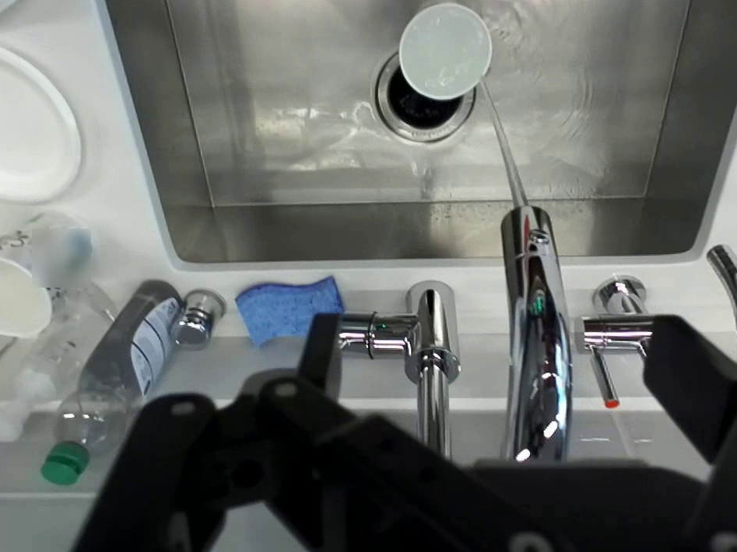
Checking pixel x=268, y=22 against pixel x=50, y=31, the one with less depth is pixel x=50, y=31.
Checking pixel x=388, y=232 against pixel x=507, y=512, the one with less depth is pixel x=507, y=512.
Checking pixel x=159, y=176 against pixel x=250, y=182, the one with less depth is pixel x=159, y=176.
